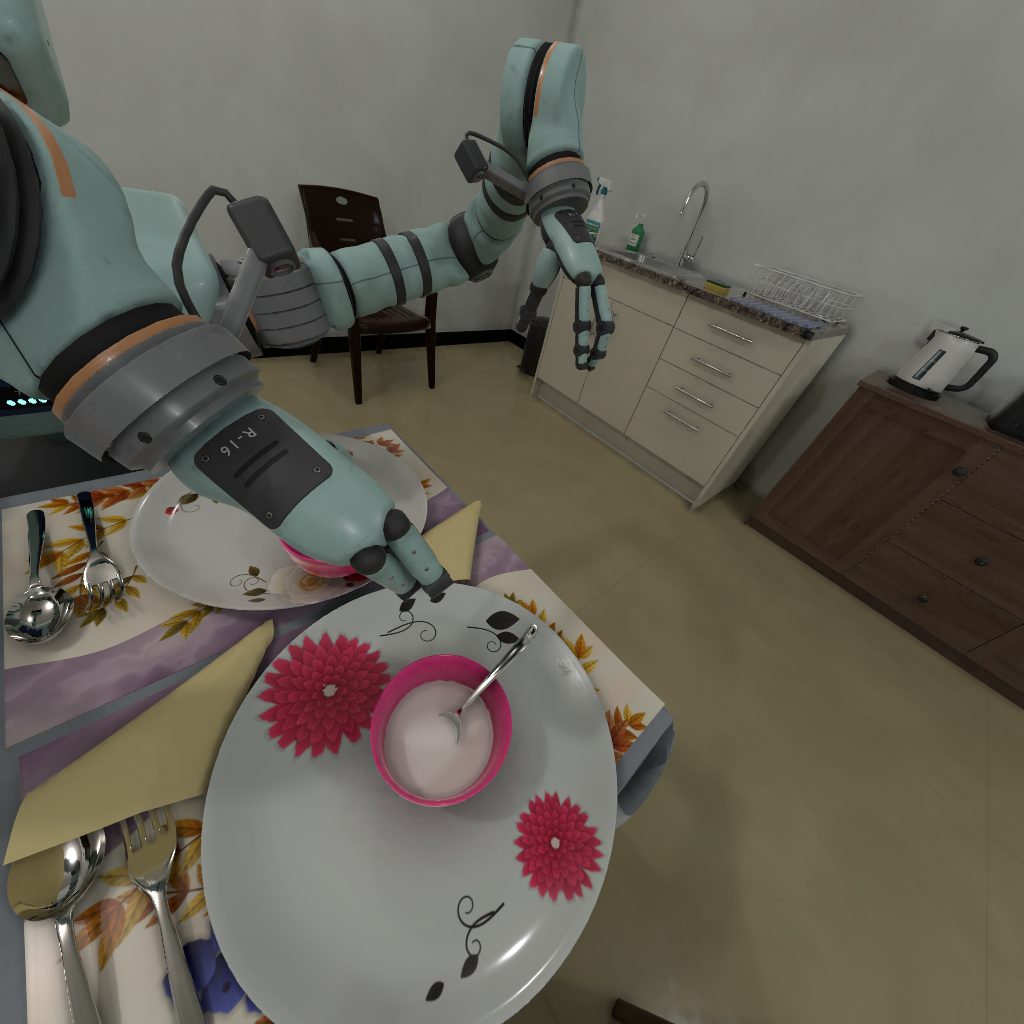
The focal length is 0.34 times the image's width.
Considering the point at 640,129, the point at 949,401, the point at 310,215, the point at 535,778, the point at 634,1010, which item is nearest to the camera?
the point at 535,778

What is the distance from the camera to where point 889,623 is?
5.555ft

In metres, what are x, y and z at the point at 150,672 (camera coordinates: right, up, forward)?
(-0.301, -0.134, 0.319)

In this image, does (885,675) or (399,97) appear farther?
(399,97)

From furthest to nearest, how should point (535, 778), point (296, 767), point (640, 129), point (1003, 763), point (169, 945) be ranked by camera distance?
point (640, 129) → point (1003, 763) → point (535, 778) → point (296, 767) → point (169, 945)

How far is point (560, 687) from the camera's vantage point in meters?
0.376

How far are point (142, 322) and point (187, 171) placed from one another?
2.421 metres

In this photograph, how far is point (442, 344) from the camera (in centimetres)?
297.3

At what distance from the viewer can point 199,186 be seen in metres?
1.689

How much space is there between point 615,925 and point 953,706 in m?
1.563

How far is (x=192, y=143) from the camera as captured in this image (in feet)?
5.264

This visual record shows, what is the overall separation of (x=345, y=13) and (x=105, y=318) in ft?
8.745

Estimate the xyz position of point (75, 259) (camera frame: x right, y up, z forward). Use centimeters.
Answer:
(-13.0, 7.5, 11.4)

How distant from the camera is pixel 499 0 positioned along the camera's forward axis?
1956 mm

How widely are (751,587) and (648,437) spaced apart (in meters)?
0.890

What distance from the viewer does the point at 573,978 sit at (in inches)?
29.00

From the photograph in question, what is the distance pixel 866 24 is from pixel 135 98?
2.816 meters

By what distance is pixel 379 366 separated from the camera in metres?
2.485

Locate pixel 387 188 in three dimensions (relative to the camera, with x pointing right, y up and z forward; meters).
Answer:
(-0.695, 1.807, 2.138)

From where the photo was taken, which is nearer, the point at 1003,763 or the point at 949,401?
the point at 1003,763

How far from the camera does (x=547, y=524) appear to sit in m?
1.694

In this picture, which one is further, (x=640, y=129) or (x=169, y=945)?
(x=640, y=129)

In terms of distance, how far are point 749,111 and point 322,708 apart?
2.826 meters
